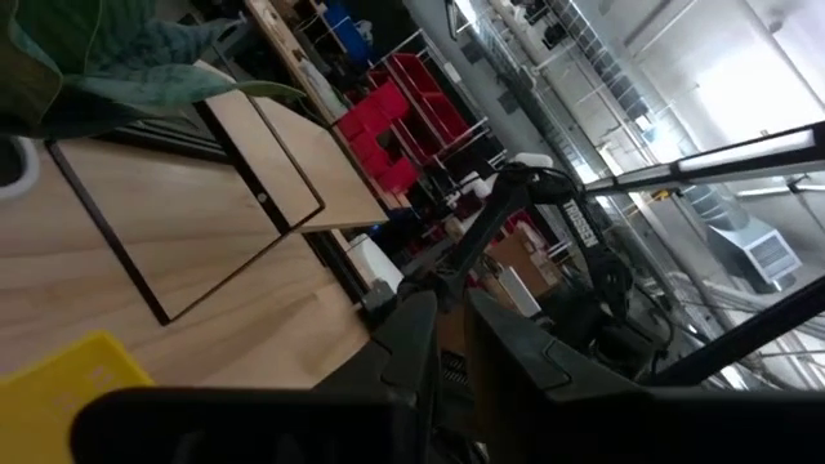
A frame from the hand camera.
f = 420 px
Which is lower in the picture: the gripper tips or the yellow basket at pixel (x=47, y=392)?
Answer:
The yellow basket at pixel (x=47, y=392)
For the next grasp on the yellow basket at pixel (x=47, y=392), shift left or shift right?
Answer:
left
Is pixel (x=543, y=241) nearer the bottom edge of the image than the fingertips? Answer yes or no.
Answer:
No
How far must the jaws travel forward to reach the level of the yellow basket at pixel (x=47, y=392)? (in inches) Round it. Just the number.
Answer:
4
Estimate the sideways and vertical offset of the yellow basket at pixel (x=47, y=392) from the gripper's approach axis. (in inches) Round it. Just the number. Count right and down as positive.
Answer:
(-9, 4)
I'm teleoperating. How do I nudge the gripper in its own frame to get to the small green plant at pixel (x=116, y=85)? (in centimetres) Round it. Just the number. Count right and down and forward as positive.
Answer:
(-17, -6, 13)
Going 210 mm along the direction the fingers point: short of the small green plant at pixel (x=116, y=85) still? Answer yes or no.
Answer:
No
